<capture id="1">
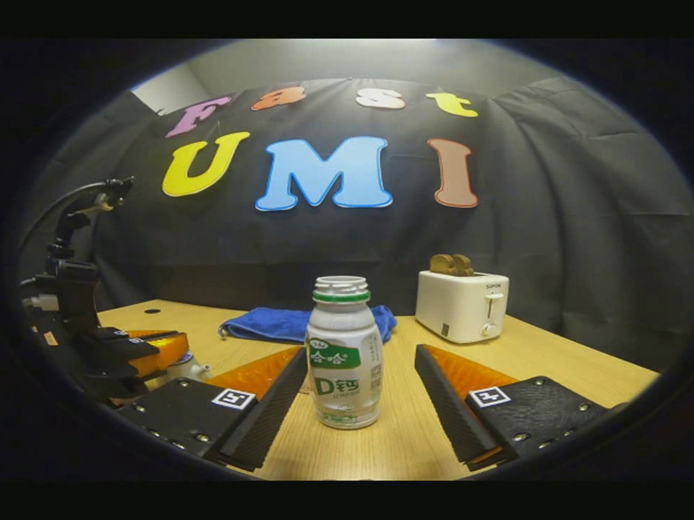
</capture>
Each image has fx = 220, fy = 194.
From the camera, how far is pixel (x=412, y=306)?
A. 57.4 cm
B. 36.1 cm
A.
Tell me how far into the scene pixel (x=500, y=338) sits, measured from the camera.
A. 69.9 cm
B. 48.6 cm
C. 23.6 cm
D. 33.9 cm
D.
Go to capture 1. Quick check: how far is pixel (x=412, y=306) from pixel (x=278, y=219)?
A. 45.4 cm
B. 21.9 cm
A.
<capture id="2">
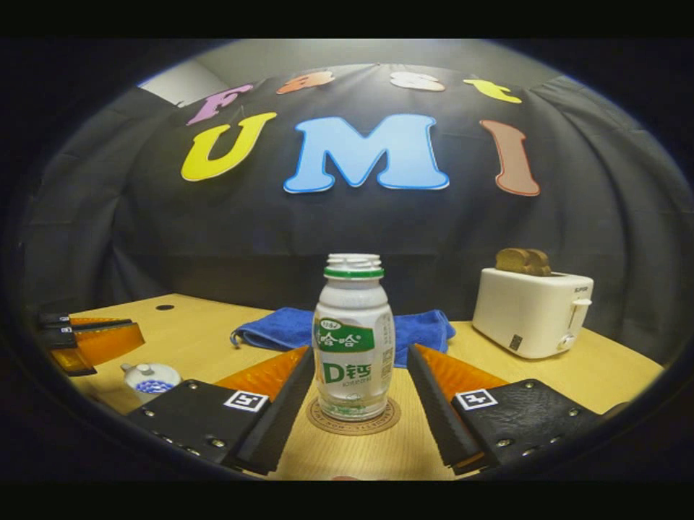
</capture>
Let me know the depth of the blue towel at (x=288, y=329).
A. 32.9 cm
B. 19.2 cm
A.
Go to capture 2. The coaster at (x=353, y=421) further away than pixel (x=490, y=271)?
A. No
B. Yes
A.
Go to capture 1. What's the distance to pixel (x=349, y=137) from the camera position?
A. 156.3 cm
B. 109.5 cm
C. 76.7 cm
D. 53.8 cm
D.
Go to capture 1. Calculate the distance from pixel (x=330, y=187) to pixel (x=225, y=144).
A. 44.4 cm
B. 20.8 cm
A.
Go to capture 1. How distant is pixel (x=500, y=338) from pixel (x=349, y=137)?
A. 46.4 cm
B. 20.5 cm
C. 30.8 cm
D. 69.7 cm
D.
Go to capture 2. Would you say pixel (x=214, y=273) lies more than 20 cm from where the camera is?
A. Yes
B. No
A.
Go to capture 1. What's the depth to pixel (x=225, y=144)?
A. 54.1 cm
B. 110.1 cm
A.
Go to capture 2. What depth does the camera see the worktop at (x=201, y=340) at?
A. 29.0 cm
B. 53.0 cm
A.
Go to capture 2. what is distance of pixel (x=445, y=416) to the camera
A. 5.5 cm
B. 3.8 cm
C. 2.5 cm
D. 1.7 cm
A.
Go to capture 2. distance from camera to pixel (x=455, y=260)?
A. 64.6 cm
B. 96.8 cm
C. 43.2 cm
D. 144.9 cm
C.
